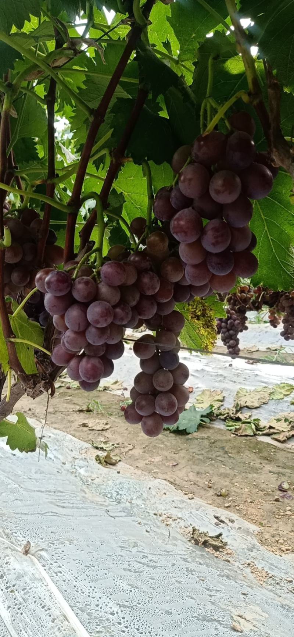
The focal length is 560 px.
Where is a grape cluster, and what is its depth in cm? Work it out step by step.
Location: (217, 205)
Opposite edges: (203, 294), (235, 113)
Apparent span = sqrt((235 - 203)^2 + (294 - 113)^2) = 184 px
True span: about 12.7 cm
Distance = focal length * true span / apparent span = 560 * 12.7 / 184 = 38.7 cm
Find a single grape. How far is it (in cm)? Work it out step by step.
Location: (240, 150)
Opposite edges: (239, 169), (241, 130)
Apparent span = sqrt((241 - 239)^2 + (169 - 130)^2) = 39 px
True span: about 2.6 cm
Distance = focal length * true span / apparent span = 560 * 2.6 / 39 = 37.3 cm
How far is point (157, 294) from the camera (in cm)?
44.7
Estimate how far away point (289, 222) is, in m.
0.564
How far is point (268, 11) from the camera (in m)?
0.424
